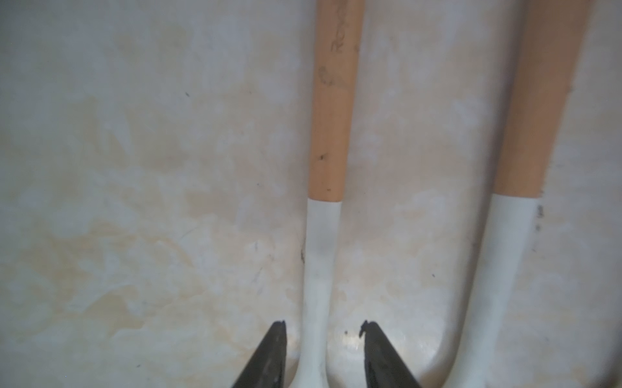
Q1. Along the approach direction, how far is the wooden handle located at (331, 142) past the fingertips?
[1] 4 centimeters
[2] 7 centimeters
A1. [1]

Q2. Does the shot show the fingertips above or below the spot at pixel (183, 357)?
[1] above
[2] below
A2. [1]

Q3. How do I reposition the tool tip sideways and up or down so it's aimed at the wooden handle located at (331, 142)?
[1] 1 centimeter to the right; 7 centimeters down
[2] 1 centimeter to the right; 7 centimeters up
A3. [2]

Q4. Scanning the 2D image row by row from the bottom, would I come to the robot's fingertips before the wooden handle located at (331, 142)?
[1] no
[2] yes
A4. [2]

